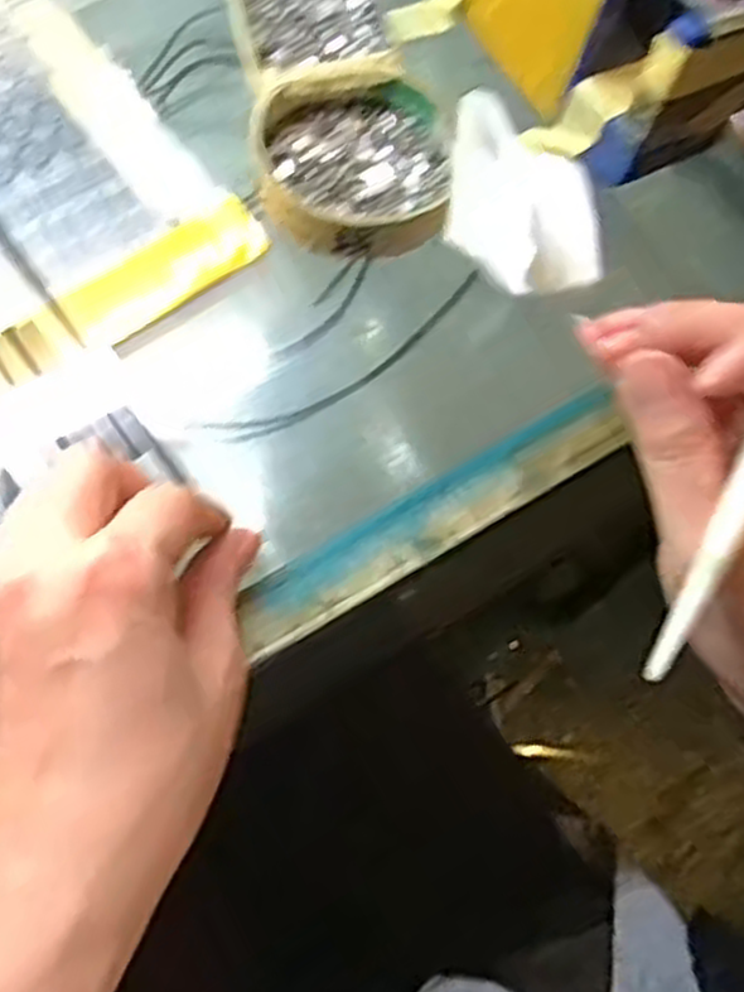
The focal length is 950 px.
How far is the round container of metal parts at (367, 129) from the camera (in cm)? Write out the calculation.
Opposite edges: (252, 154), (446, 155)
Actual size: about 7.6 cm
Size in the image = sqrt((446 - 252)^2 + (155 - 154)^2) = 194 px
Distance = focal length * actual size / size in the image = 950 * 7.6 / 194 = 37.2 cm
